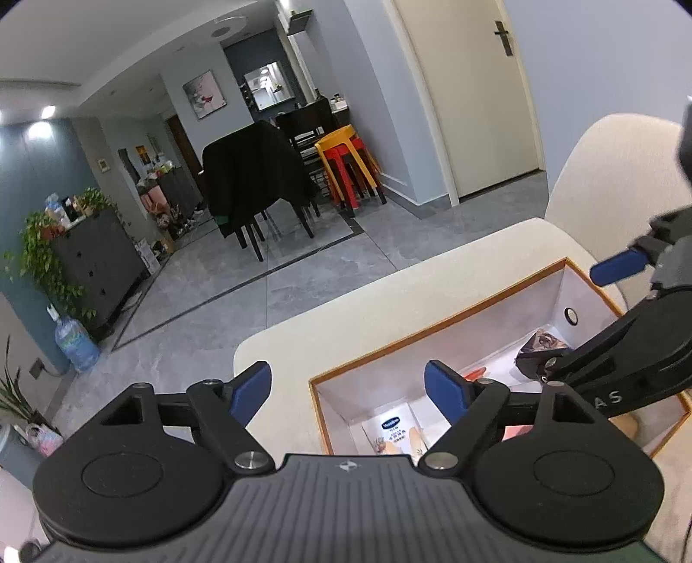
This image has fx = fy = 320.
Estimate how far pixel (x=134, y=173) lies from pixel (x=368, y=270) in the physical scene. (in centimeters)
Approx. 443.6 centimeters
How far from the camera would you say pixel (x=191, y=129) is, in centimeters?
Approx. 356.0 centimeters
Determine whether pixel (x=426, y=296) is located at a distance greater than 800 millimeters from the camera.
No
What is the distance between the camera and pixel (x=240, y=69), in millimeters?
Approx. 3654 millimeters
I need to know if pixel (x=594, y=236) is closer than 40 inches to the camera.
Yes
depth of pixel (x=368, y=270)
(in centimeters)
Approx. 154.0 centimeters
